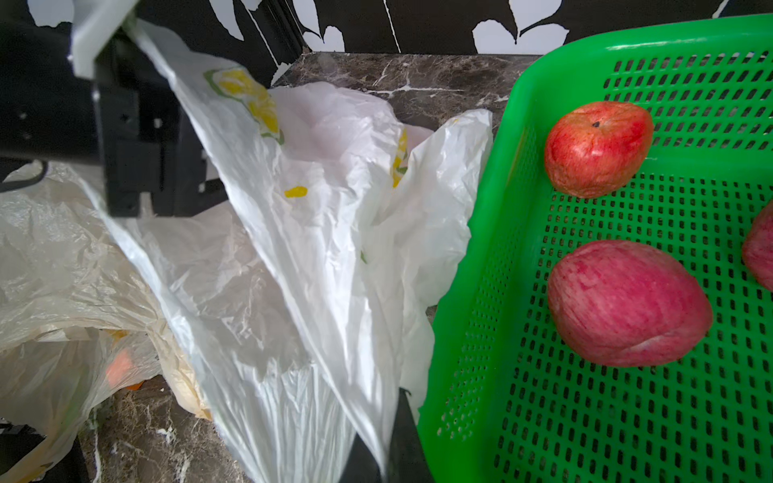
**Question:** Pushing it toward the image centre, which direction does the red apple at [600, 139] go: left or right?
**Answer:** Left.

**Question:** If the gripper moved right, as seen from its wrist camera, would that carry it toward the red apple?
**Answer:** Yes.

